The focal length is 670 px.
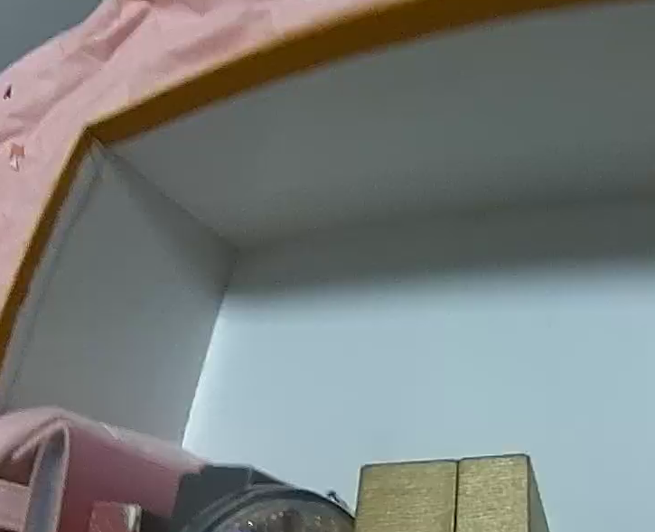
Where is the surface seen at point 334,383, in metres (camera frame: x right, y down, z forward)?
(0.003, 0.049, 0.282)

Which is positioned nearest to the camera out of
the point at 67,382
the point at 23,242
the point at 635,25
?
the point at 635,25

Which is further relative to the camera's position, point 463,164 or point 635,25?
point 463,164

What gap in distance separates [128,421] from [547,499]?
0.617 ft

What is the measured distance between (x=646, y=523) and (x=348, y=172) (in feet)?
0.59

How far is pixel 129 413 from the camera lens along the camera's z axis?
0.972ft

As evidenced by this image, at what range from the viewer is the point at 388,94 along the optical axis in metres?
0.24

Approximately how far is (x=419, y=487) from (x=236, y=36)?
0.40m

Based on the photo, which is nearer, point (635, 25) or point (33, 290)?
point (635, 25)

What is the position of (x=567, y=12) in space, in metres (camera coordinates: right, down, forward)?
(0.067, -0.078, 0.182)

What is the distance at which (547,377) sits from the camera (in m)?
0.23

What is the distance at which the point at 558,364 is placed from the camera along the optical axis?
0.754 feet

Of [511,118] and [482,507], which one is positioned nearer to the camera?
[482,507]

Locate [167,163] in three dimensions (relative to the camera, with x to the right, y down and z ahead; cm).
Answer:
(-7.4, -4.9, 30.2)

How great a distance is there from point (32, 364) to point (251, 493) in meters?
0.13

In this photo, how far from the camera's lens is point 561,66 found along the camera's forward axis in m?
0.20

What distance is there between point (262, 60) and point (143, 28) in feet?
1.18

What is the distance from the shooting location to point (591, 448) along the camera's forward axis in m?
0.21

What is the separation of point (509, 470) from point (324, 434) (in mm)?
152

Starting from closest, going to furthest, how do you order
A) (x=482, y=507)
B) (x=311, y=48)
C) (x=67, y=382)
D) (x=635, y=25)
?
(x=482, y=507) < (x=635, y=25) < (x=311, y=48) < (x=67, y=382)

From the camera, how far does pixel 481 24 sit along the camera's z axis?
0.20 meters

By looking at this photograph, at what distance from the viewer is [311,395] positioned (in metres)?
0.28

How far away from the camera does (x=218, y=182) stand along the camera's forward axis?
309 millimetres
